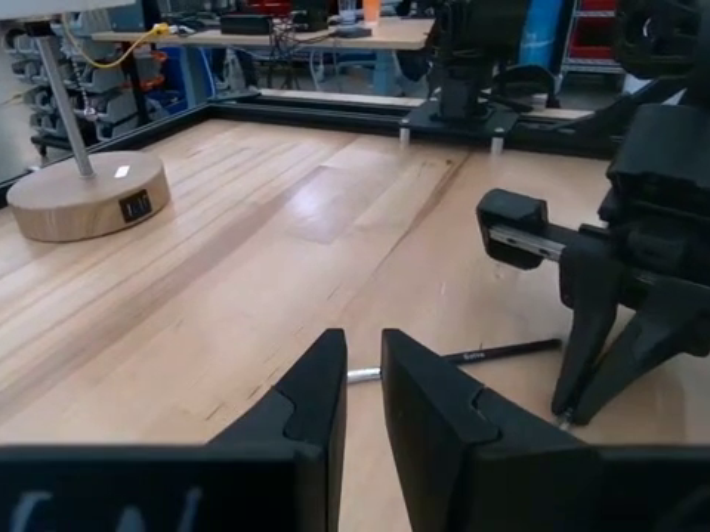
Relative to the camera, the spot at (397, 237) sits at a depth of 15 inches.
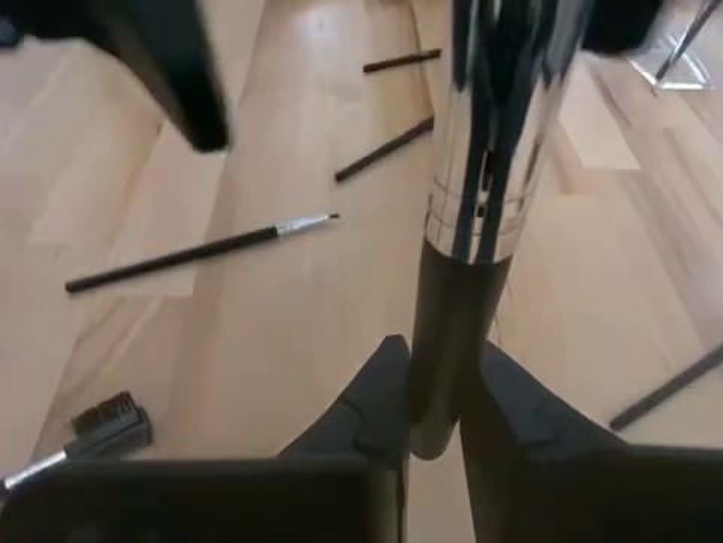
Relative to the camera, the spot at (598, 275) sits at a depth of 10 inches.
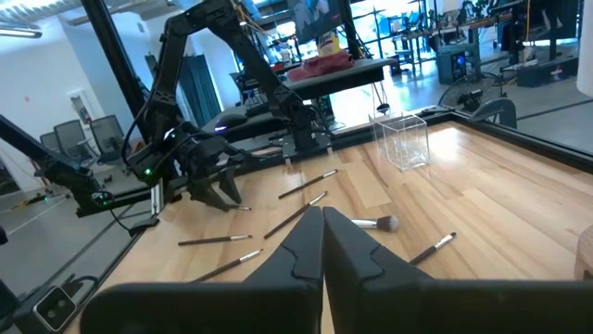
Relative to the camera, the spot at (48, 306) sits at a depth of 15 inches.
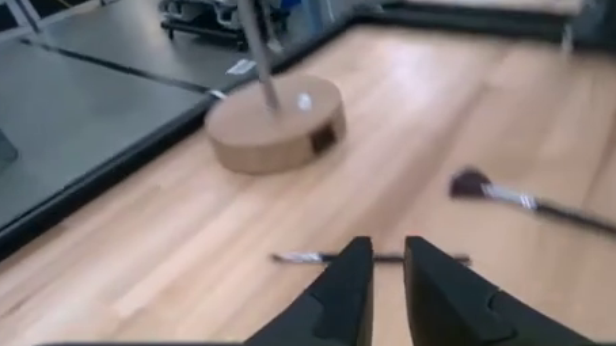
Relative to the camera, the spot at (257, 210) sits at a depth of 15 inches.
